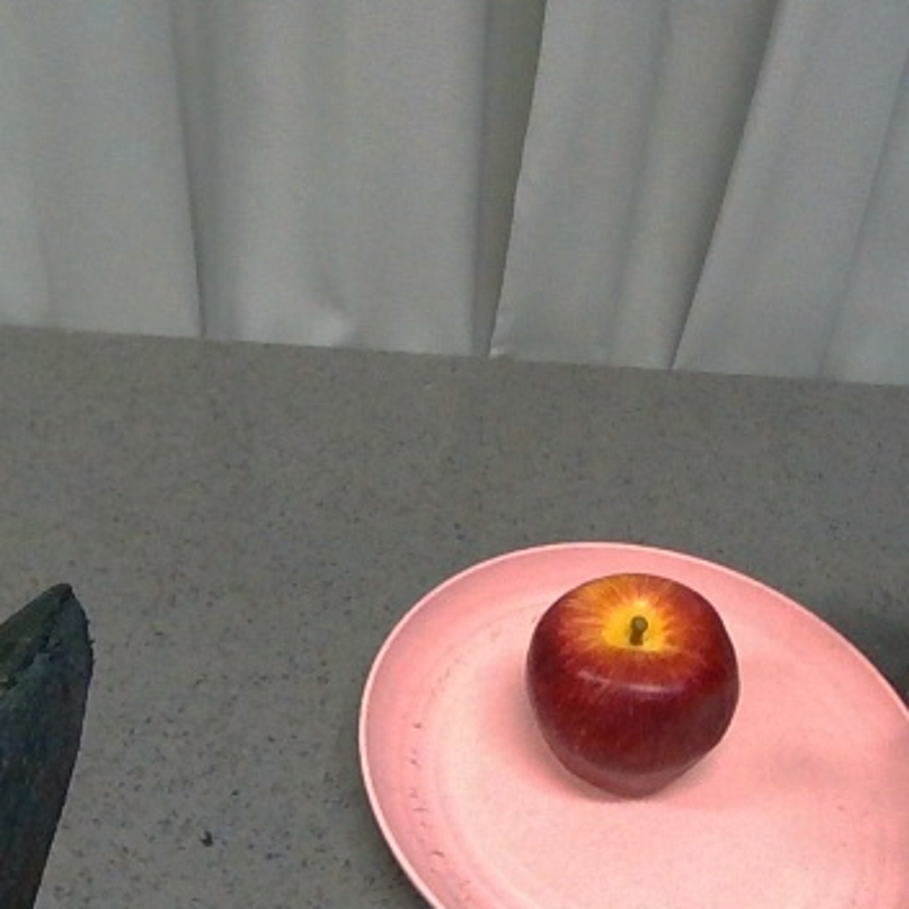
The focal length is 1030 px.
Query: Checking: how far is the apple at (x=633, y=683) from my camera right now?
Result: about 37.0 cm
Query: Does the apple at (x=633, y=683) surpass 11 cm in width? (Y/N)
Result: N
